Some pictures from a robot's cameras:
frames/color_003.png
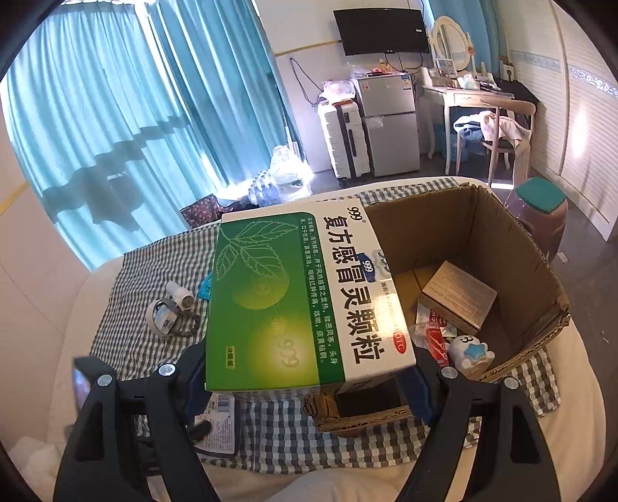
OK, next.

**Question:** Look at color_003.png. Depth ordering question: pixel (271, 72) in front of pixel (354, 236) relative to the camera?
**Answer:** no

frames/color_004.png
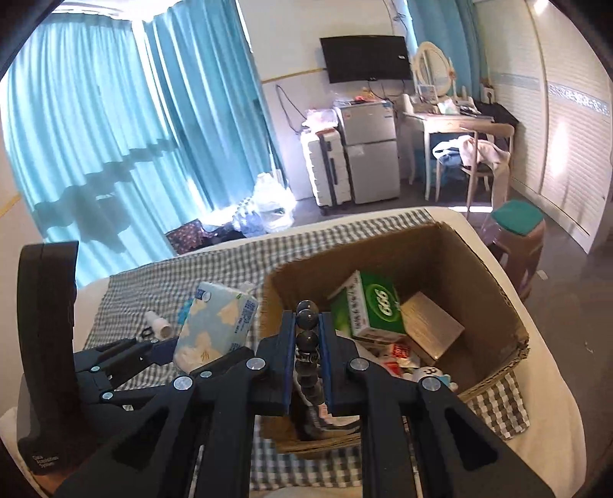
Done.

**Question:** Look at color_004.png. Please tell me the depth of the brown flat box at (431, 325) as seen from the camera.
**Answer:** approx. 30.5 cm

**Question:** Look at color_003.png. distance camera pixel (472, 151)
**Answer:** approx. 138.3 cm

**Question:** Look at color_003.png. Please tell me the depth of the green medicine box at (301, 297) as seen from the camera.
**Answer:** approx. 8.6 cm

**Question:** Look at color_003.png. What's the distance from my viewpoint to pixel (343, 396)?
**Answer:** approx. 27.1 cm

